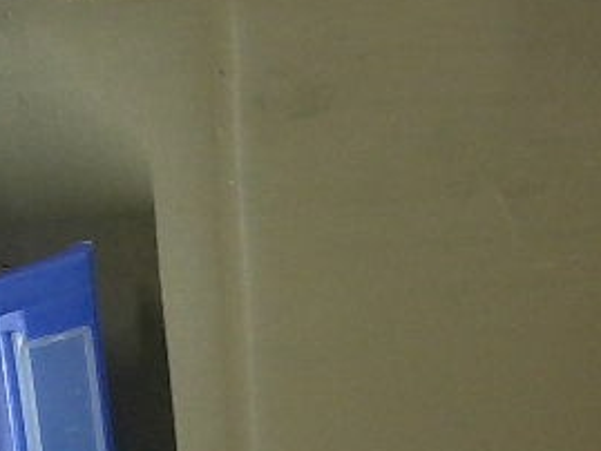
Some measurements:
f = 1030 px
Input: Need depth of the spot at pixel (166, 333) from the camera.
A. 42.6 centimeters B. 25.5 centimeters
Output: A. 42.6 centimeters
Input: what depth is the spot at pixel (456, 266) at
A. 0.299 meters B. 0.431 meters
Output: B. 0.431 meters
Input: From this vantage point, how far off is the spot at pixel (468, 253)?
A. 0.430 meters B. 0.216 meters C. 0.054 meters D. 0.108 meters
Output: A. 0.430 meters
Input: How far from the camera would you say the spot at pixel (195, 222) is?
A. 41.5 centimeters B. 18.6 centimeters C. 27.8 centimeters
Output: A. 41.5 centimeters
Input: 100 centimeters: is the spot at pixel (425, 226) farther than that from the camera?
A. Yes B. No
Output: B. No
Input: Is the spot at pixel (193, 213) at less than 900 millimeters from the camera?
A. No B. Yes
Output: B. Yes
